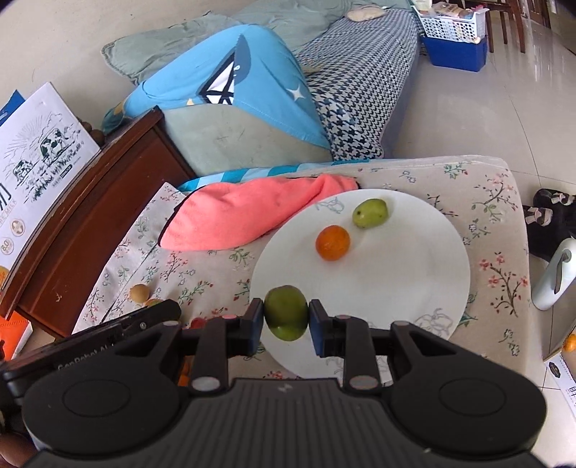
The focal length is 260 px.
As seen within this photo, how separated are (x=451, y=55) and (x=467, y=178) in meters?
1.441

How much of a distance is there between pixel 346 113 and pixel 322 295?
0.334 m

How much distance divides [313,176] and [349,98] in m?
0.251

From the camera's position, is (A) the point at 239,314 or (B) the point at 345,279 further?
(A) the point at 239,314

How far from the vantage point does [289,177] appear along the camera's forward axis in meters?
0.383

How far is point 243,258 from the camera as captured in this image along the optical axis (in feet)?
1.049

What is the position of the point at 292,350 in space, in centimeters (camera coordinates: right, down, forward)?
(0.7, 8.9, 20.8)

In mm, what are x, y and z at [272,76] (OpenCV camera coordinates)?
(-15, -220, 307)

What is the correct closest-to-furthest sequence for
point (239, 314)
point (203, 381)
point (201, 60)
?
point (203, 381) < point (239, 314) < point (201, 60)

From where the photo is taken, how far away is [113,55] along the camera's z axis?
539 mm

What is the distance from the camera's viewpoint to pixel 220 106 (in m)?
0.381

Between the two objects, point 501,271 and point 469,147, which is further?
point 469,147

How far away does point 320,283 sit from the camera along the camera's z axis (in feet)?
0.813

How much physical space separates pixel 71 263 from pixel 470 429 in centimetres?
52.1

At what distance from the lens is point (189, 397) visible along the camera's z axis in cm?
5.1

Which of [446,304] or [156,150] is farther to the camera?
[156,150]

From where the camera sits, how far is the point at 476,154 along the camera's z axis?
666mm

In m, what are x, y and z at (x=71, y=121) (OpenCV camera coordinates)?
(-0.404, -0.231, 0.352)

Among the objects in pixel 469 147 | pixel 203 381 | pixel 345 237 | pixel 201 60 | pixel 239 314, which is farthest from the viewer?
pixel 469 147

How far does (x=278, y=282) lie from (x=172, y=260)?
19.8cm

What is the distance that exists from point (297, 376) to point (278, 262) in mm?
119

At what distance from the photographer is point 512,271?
17.3 cm

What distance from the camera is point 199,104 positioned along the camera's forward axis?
1.292 ft
